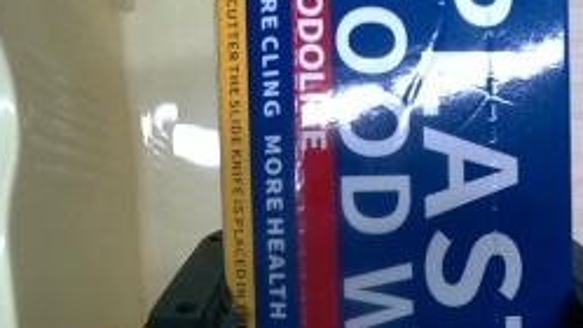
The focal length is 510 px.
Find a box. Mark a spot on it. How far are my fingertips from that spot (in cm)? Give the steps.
Where the fingertips would meet: pixel (381, 258), depth ≈ 11.2 cm
Box: pixel (394, 69), depth ≈ 7.9 cm
Forward = object depth − fingertip depth = 7.9 − 11.2 = -3.3 cm
Right of the fingertips ≈ -0.1 cm
Down from the fingertips ≈ -3.2 cm
Distance = √(forward² + right² + down²) = √((-3.3)² + (-0.1)² + (-3.2)²) = 4.6 cm
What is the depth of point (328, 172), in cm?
7.9
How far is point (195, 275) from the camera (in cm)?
8.3
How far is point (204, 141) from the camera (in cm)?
31.6
